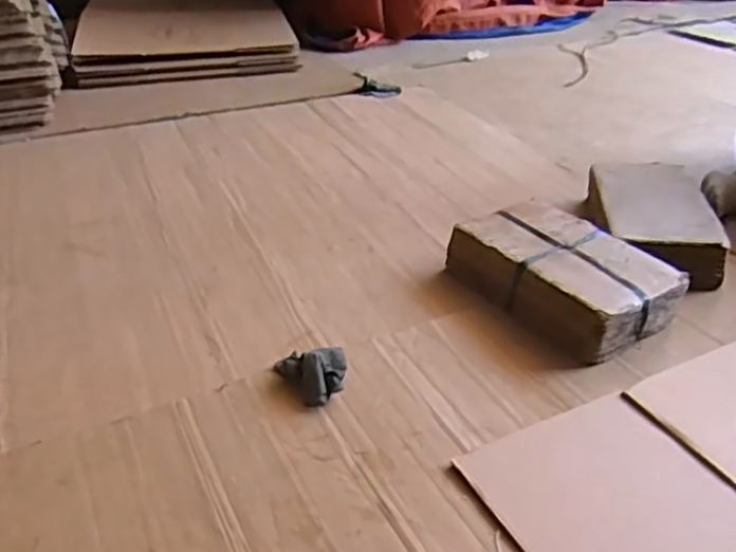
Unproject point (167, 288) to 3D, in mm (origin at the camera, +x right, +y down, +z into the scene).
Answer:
(-354, 21, 1232)

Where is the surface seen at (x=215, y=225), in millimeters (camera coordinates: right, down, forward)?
(-309, -102, 1410)

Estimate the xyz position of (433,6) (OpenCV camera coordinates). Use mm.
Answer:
(220, -911, 2361)

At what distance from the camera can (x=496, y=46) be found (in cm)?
239.0

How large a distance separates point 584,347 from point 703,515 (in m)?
0.303

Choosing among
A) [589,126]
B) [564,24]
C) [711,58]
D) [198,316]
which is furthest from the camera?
[564,24]

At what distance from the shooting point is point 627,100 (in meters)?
1.907

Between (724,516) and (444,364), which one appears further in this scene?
(444,364)

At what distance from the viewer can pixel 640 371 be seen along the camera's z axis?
1.030 m

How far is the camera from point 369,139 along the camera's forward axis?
176.2 cm

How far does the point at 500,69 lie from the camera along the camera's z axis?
215.0cm

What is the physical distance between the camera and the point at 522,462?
903mm

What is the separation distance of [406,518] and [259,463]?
20.7 cm

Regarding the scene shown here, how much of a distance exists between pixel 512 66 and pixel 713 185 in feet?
3.085

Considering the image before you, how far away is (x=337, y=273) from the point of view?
1.278 m

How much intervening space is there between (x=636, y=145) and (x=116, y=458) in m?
1.360

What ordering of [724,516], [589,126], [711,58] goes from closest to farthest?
[724,516] < [589,126] < [711,58]

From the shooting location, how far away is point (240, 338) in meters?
1.131

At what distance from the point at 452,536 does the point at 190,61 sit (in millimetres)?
1755

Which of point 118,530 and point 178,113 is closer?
point 118,530

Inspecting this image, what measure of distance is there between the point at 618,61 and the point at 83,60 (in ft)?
5.321

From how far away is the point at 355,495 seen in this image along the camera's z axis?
0.873 m

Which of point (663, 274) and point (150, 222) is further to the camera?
point (150, 222)
